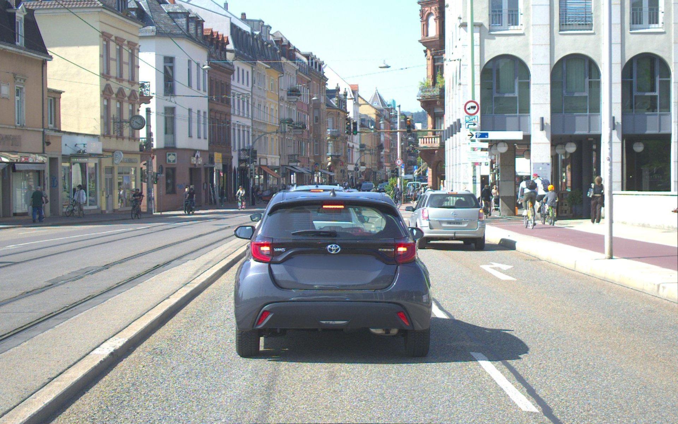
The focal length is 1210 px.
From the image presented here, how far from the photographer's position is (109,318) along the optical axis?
13.1 metres

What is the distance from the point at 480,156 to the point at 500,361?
39.2m

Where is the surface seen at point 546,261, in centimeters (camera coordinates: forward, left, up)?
(2498, -433, -112)

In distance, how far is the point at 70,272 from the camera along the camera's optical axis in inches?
818

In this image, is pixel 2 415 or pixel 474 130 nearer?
pixel 2 415

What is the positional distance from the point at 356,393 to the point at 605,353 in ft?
10.4

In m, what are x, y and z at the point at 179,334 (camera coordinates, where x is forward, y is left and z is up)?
(12.33, 1.60, -1.28)

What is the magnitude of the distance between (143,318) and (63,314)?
147 cm

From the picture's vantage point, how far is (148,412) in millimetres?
8279

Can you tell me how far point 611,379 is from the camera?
9.78m

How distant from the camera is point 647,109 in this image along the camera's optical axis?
49400mm

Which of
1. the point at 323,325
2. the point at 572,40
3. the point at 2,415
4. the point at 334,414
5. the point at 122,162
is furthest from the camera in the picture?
the point at 122,162

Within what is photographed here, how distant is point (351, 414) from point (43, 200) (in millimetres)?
49720

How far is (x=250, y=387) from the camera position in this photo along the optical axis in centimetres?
920

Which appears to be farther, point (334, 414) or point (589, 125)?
point (589, 125)

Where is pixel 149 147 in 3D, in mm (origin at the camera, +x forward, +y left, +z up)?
(78910, 12220, 3898)

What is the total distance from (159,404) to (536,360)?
3.91 metres

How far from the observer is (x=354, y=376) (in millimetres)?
9920

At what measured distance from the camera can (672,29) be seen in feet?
160

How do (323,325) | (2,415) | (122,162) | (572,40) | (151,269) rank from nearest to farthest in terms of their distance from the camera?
(2,415) → (323,325) → (151,269) → (572,40) → (122,162)

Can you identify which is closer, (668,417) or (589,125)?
(668,417)

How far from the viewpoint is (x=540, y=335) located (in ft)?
41.7

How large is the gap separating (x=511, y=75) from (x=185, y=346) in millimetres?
39696
